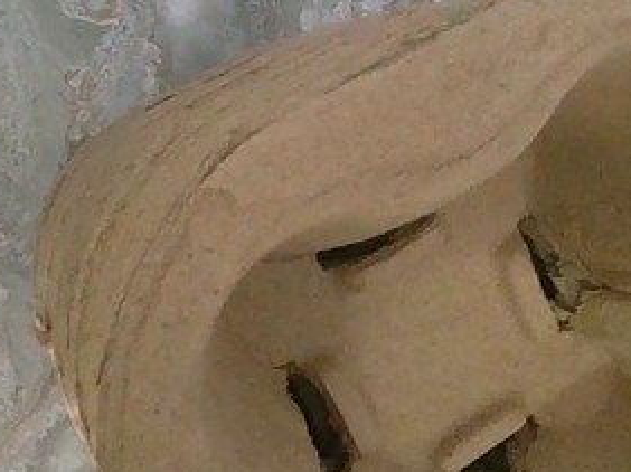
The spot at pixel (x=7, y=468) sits 216 mm from the camera.
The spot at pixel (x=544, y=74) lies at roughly 96 mm from the camera.
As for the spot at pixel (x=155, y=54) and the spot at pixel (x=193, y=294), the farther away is the spot at pixel (x=155, y=54).
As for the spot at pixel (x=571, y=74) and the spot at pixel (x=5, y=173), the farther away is the spot at pixel (x=5, y=173).
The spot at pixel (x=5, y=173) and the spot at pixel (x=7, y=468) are 73 mm apart.
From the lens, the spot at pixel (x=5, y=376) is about 215 mm away.
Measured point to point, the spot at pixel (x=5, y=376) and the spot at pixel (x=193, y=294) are 148 mm apart.
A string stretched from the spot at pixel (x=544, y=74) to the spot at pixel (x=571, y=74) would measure 4 mm.
